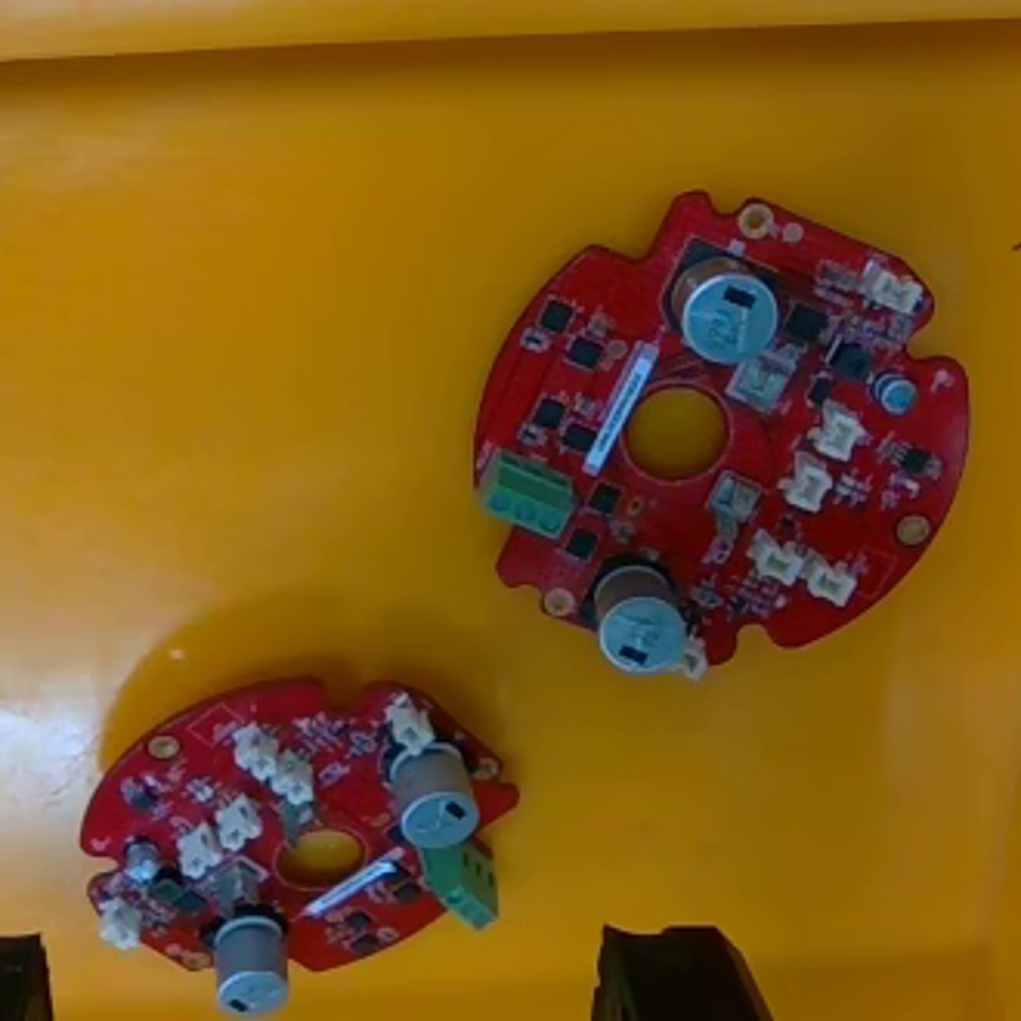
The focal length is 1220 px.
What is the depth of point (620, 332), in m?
0.227
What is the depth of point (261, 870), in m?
0.264
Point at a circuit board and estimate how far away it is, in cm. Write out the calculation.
Pixel: (833, 465)
Edges: (506, 344), (940, 526)
Size in the image = √((940 − 506)² + (526 − 344)²) = 471 px
Physical size ≈ 9.1 cm
Distance from the camera = focal length × physical size / size in the image = 1220 × 9.1 / 471 = 23.6 cm
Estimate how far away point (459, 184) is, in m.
0.221
